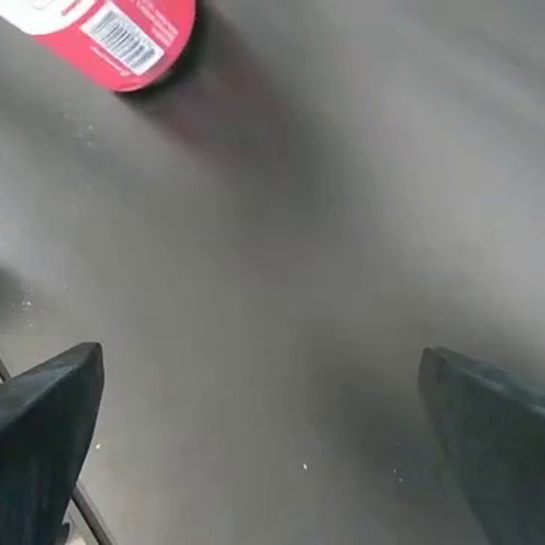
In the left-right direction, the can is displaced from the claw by 0.051m to the left.
